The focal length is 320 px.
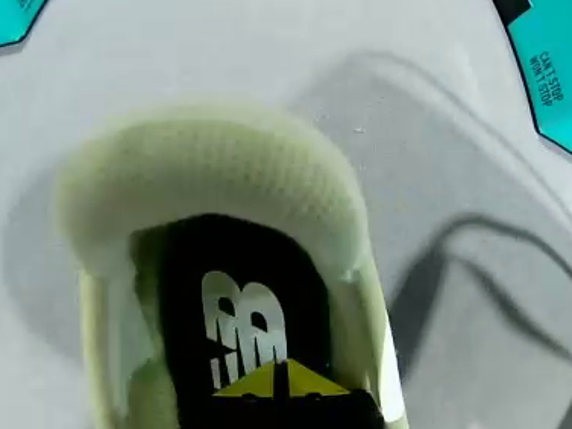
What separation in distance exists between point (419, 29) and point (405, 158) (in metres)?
0.11

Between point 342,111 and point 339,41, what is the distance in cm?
5.2

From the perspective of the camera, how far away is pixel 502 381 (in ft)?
0.54

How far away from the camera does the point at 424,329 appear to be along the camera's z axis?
16.0 cm

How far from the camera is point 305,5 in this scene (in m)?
0.18

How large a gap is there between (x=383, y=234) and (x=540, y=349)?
0.578 feet

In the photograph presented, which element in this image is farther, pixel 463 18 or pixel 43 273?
pixel 463 18

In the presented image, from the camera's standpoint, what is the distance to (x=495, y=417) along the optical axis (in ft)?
0.53

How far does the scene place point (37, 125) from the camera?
138 millimetres

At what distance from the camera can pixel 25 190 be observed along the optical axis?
132mm

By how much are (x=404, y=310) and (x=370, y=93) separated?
125 mm

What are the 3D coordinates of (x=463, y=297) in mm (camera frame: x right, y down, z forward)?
(107, 48, 168)

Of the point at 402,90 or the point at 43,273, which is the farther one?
the point at 402,90

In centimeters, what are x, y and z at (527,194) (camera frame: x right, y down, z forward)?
(18.1, -2.0, 19.3)

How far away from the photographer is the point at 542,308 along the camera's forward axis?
0.18 m

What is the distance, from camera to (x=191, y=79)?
0.16m

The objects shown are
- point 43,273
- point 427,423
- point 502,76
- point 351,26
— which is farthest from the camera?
point 502,76

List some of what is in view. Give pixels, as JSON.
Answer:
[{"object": "insole", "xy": [243, 322]}]
